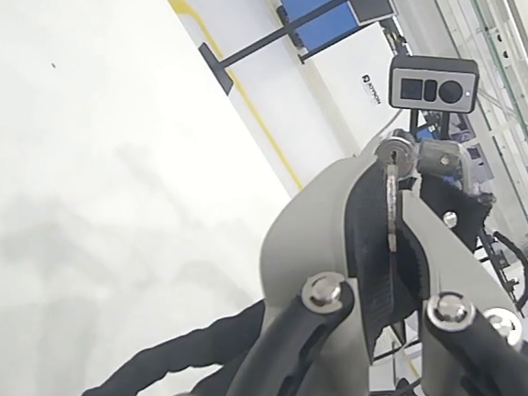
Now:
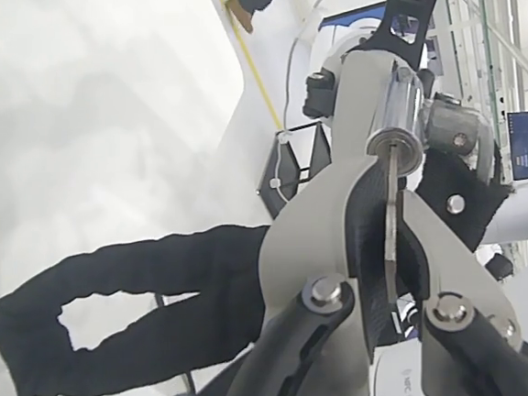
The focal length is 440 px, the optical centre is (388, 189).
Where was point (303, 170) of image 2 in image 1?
hidden
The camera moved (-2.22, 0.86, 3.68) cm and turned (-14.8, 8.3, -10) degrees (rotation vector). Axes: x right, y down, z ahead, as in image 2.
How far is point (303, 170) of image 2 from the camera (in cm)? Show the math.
Same point in image 1: hidden, so can't triangulate
Estimated depth ≈ 280.5 cm
